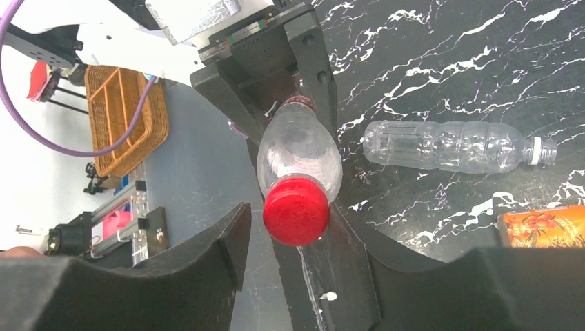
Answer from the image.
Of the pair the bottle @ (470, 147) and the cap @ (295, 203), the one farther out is the bottle.
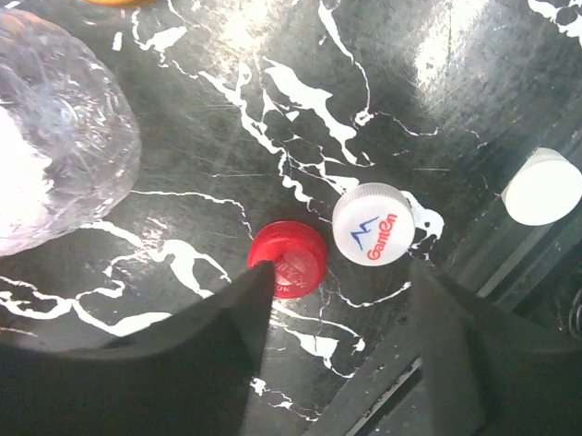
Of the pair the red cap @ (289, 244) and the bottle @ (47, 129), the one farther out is the red cap.
